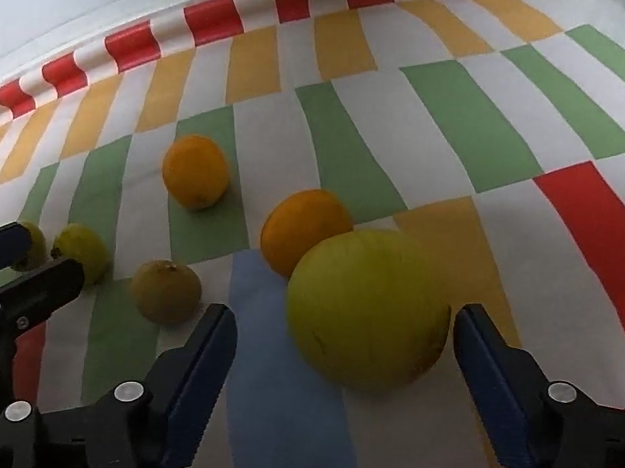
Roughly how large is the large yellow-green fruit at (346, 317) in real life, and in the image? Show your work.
Actual size: about 4.4 cm
Endpoints: (292, 336), (440, 286)
Apparent size = sqrt((440 - 292)^2 + (336 - 286)^2) = 156 px
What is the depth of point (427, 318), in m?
0.11
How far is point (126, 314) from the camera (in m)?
0.15
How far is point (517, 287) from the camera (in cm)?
14.4
